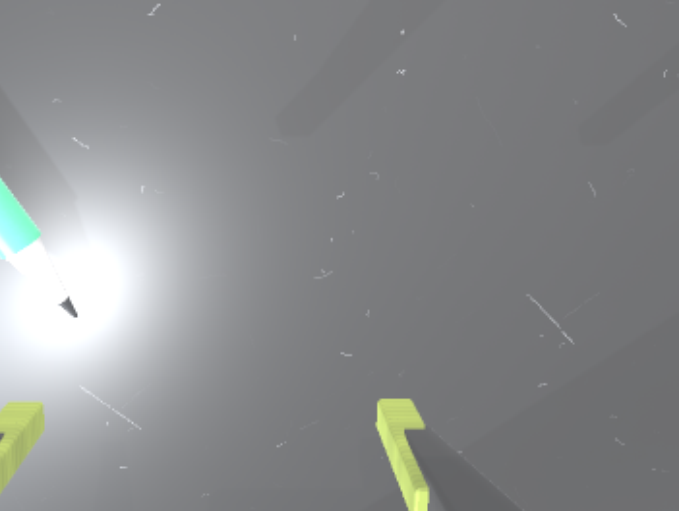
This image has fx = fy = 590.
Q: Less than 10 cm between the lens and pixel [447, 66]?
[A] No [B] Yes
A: A
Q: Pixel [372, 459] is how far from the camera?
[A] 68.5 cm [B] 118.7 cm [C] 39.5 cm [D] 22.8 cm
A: D
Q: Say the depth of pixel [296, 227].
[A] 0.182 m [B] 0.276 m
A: A
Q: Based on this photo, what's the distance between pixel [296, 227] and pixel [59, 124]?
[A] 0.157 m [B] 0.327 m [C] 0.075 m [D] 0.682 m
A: C
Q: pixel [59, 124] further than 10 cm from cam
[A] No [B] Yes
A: B
